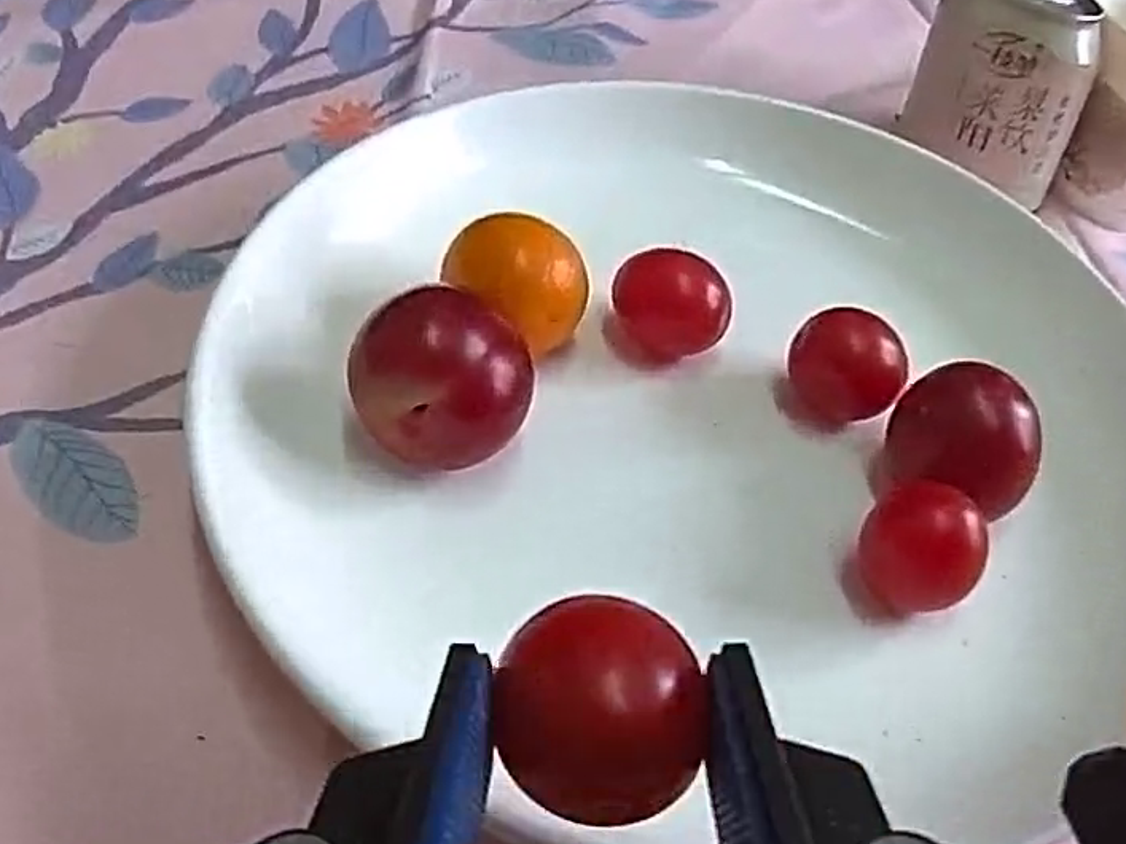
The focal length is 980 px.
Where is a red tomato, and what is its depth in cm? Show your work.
Pixel: (594, 683)
Edges: (600, 594), (600, 824)
Apparent size = 824 - 594 = 230 px
Real size: about 2.9 cm
Distance = focal length * real size / apparent size = 980 * 2.9 / 230 = 12.4 cm
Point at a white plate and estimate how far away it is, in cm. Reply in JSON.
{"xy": [674, 489], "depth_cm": 23.2}
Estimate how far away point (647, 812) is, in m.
0.116
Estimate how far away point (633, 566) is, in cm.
21.6
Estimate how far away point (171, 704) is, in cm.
18.1
